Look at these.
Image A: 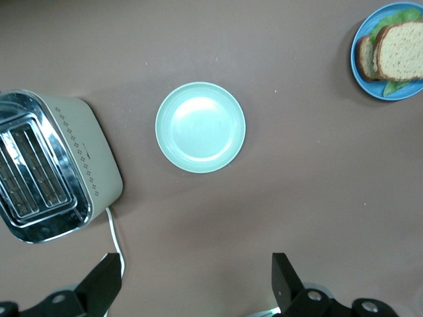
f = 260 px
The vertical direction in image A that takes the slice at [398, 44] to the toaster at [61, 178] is down.
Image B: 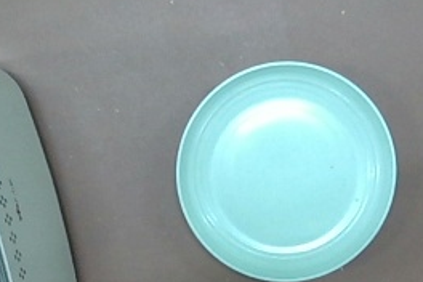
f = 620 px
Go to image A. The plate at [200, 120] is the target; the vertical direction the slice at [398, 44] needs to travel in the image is down.
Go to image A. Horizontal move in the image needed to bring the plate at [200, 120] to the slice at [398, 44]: right.
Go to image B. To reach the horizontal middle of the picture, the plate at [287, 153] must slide left.
